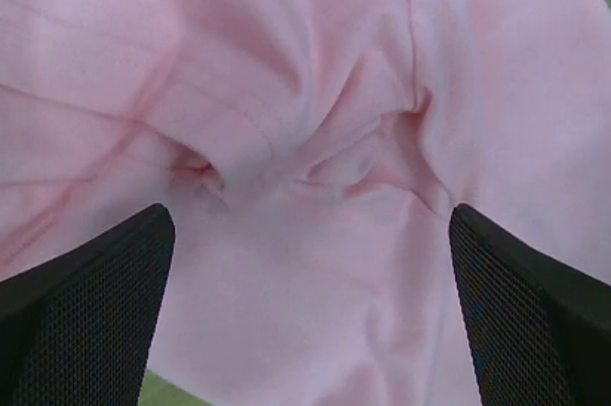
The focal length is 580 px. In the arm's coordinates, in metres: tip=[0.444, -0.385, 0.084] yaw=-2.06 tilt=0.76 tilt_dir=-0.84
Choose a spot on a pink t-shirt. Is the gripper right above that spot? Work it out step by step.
Pink t-shirt: at (300, 5)
Where the gripper would land: (267, 176)
Error right in the picture ≈ 0.012 m
Error up in the picture ≈ 0.056 m
Picture right, in the arm's axes = (cos(yaw), sin(yaw)) = (cos(-2.06), sin(-2.06)) = (-0.470, -0.883)
Picture up, in the arm's axes = (-sin(yaw), cos(yaw)) = (0.883, -0.470)
Move = error right × picture right + error up × picture up = 0.012 × (-0.470, -0.883) + 0.056 × (0.883, -0.470) = (0.044, -0.037) m
Target = tip + move = (0.444, -0.385) + (0.044, -0.037) = (0.488, -0.422) m
Distance to move = √(0.044² + (-0.037)²) = 0.057 m
Lined up (within 0.02 m)? 0.057 ≥ 0.02, so no
